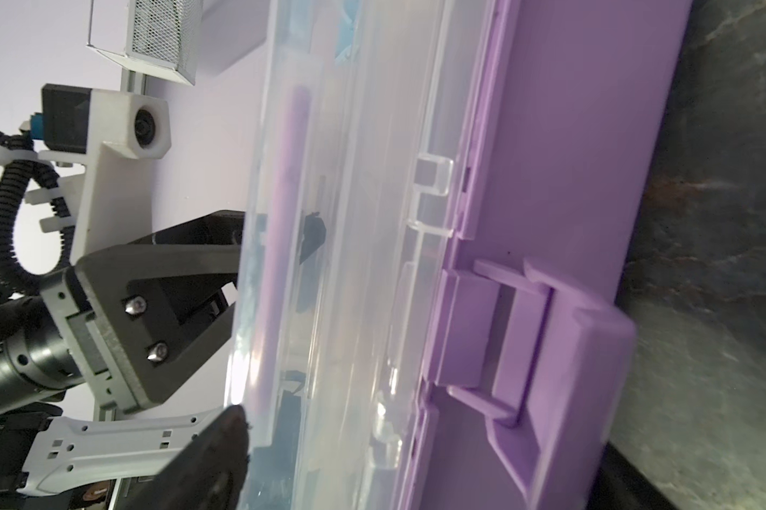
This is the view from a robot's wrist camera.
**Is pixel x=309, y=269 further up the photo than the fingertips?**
Yes.

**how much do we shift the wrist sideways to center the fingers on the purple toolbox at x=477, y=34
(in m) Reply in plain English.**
The side offset from the fingertips to the purple toolbox at x=477, y=34 works out to 0.019 m right.

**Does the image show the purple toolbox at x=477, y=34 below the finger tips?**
No.

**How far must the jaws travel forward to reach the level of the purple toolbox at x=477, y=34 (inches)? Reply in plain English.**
To be level with the purple toolbox at x=477, y=34, the gripper must still advance 1.4 in.

